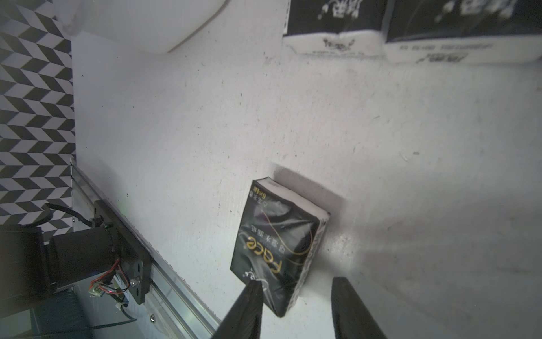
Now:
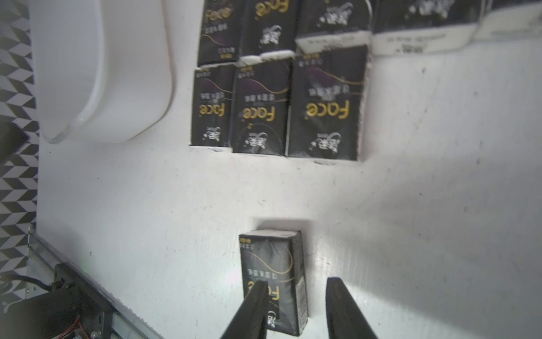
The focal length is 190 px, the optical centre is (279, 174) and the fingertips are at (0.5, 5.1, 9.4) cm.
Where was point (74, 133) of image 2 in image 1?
[93, 23]
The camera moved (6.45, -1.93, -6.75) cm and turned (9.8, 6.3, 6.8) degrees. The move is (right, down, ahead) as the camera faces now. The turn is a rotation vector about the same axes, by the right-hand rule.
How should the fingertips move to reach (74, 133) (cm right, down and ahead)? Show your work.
In image 1: (93, 23)
Lens distortion: small
Corrected for the turn = (93, 23) rotated by (-9.8, -6.3, -6.8) degrees = (56, 79)
Disparity in y = 79 - 133 = -54 px
Pixels from centre = 79 - 174 = -95 px
Depth = (focal length · move down - pixels from centre · move ahead) / disparity = (190 · (-1.93) - (-95) · (-6.75)) / (-54) = (-366.7 - 641.25) / (-54) = -1007.95 / (-54) = 18.7 cm
Right of the camera ≈ -20.3 cm
Down from the camera ≈ -3.8 cm
Offset = (right, down, depth) - fingertips = (-20.3, -3.8, 18.7) - (0.5, 5.1, 9.4) = (-20.8, -8.9, 9.3) cm
Between the fingers? no
